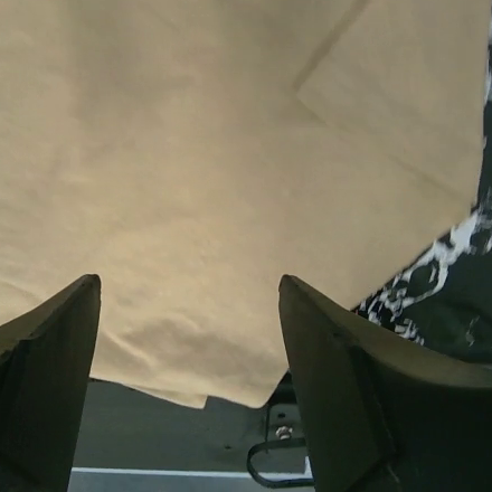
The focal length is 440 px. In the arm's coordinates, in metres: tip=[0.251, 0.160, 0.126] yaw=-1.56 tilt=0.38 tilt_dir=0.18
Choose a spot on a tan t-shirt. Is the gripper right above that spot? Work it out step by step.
Tan t-shirt: at (144, 135)
Where the gripper would land: (204, 168)
Gap right in the image ≈ -0.033 m
Gap up in the image ≈ 0.019 m
Image right, in the arm's axes = (cos(yaw), sin(yaw)) = (cos(-1.56), sin(-1.56)) = (0.011, -1.000)
Image up, in the arm's axes = (-sin(yaw), cos(yaw)) = (1.000, 0.011)
Move = gap right × image right + gap up × image up = -0.033 × (0.011, -1.000) + 0.019 × (1.000, 0.011) = (0.019, 0.033) m
Goal = tip + move = (0.251, 0.160) + (0.019, 0.033) = (0.270, 0.193) m
Length of the move = √(0.019² + 0.033²) = 0.038 m
Lined up (within 0.02 m)? 0.038 ≥ 0.02, so no
